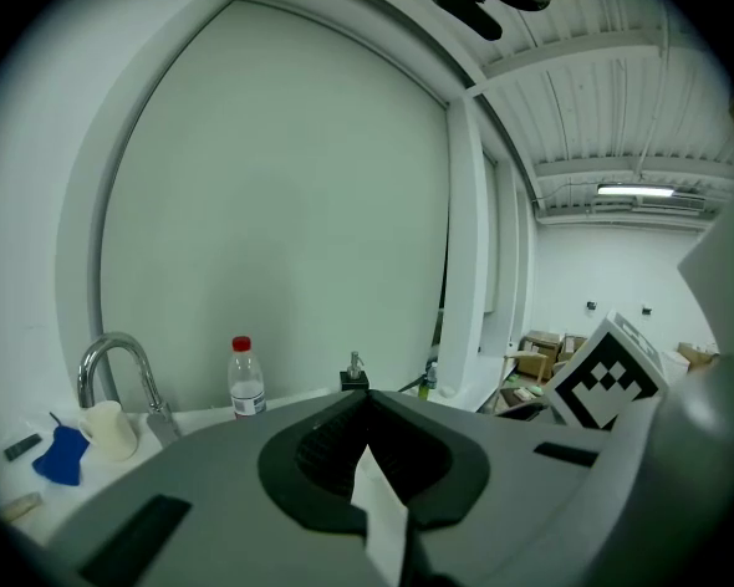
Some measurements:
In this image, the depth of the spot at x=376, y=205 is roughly 823 millimetres.
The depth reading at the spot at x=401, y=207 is 932 millimetres.
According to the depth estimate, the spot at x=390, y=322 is 983 millimetres from the camera.
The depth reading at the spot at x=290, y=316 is 629 millimetres.
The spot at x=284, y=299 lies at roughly 609 millimetres from the camera.
